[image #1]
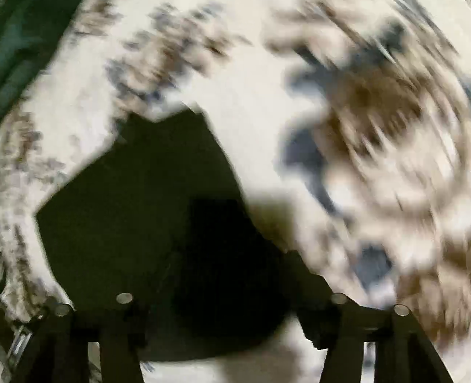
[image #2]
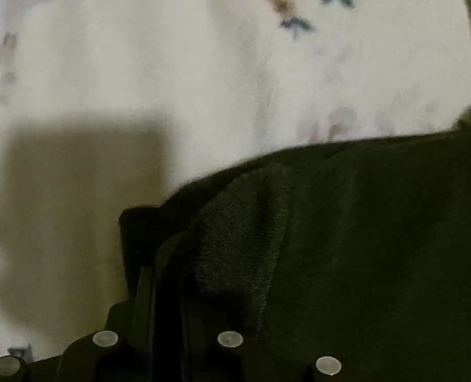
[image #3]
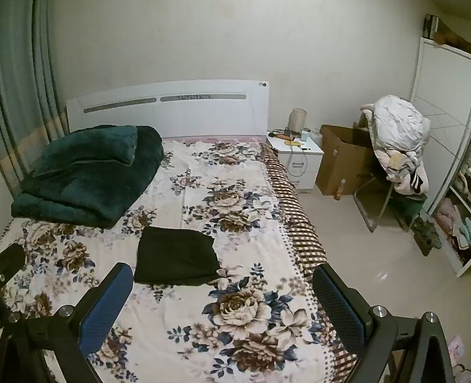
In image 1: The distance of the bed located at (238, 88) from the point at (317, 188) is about 124 mm.
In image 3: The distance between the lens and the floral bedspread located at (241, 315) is 590 mm.
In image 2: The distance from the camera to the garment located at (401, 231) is 137 mm.
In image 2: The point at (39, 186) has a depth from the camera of 130 mm.
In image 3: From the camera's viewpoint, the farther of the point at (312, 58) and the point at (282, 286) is the point at (312, 58).
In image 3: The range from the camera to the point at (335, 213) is 1796 mm.
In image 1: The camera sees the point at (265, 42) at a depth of 200 mm.
